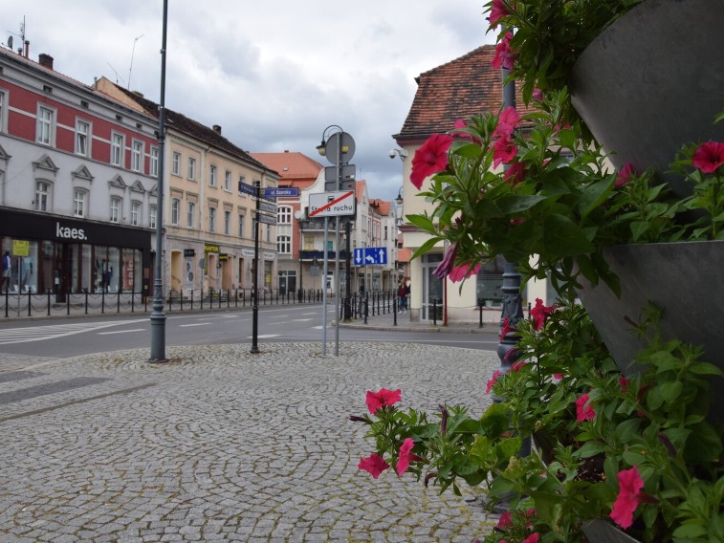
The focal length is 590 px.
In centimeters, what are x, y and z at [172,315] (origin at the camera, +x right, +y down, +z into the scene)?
(-845, 198, 2628)

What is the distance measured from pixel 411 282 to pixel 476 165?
21.5 m

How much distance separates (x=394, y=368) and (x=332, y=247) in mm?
46178

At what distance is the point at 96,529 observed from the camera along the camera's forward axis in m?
3.18

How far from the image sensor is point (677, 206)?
3.38 ft

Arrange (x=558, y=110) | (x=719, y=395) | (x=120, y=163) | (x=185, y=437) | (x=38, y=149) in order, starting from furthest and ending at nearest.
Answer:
1. (x=120, y=163)
2. (x=38, y=149)
3. (x=185, y=437)
4. (x=558, y=110)
5. (x=719, y=395)

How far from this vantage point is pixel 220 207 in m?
46.0

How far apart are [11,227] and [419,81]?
1931cm

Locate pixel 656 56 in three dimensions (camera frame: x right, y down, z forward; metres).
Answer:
(0.54, -0.40, 1.09)

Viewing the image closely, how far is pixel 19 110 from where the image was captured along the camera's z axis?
2755cm

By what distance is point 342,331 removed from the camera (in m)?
19.1

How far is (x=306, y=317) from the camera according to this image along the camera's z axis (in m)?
25.7

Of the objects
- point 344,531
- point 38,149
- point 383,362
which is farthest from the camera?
point 38,149

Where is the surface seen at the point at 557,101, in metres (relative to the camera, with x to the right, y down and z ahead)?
(0.42, -0.37, 1.27)

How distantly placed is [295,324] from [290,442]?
54.7ft

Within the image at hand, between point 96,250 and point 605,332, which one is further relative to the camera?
point 96,250

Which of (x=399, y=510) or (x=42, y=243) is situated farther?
(x=42, y=243)

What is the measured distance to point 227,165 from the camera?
153 feet

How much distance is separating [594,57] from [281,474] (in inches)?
141

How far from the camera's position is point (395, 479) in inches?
161

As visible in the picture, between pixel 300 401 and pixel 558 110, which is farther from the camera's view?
pixel 300 401

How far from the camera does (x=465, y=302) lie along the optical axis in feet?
69.5

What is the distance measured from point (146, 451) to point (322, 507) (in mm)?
1841
